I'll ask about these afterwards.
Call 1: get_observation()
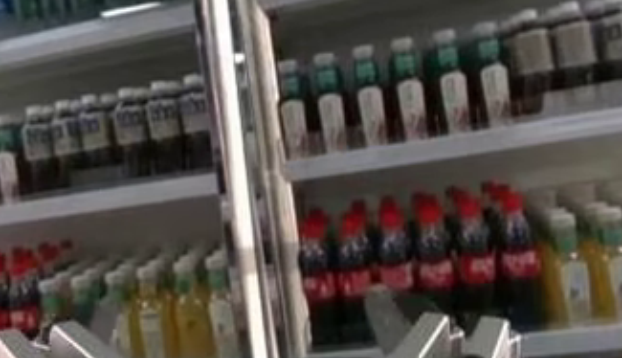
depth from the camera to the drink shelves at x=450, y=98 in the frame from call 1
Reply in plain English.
The camera is 118.4cm from the drink shelves at x=450, y=98 in the frame from call 1.
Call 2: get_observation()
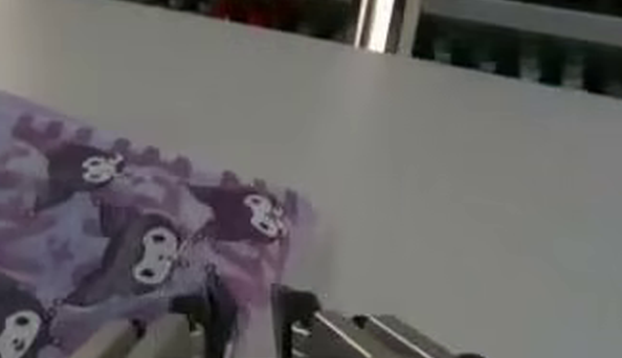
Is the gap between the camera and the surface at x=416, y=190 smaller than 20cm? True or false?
False.
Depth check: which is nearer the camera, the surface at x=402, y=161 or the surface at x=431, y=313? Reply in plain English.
The surface at x=431, y=313, by the look of it.
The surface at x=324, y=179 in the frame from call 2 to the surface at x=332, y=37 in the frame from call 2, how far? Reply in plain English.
They're about 91.2cm apart.
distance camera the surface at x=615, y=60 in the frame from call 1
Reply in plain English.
Roughly 115.9cm from the viewpoint.
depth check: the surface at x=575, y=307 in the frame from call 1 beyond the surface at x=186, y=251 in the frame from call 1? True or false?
False.
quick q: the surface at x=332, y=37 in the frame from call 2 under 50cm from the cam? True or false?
False.
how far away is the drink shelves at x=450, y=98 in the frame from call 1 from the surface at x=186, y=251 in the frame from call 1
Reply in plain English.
I'd say 61.7cm.
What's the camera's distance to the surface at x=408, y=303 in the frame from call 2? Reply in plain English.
Somewhere near 29.7cm.
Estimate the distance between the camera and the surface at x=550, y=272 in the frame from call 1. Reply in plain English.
114.3cm from the camera.
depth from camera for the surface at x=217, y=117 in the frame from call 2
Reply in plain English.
I'd say 42.6cm.
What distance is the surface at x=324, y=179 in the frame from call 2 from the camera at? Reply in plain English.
Maybe 37.7cm.
